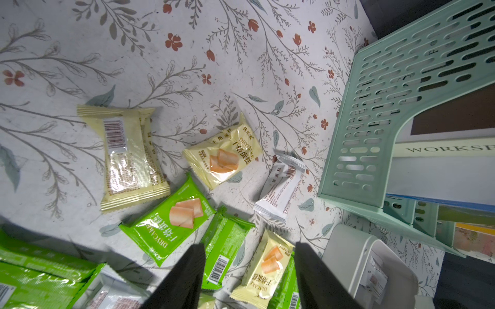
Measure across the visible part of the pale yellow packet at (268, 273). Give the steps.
Actual span ≈ 4.5 cm
Edges: (249, 263), (280, 280)
Span in the image = √((280 − 249)² + (280 − 263)²) = 35 px
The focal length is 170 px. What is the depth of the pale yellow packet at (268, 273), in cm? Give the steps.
Distance = focal length × actual span / span in the image = 170 × 4.5 / 35 = 21.9 cm
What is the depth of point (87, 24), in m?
0.150
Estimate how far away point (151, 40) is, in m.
0.172
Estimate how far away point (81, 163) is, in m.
0.148
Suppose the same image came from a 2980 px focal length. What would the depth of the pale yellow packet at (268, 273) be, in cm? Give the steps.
Distance = focal length × actual span / span in the image = 2980 × 4.5 / 35 = 383.1 cm
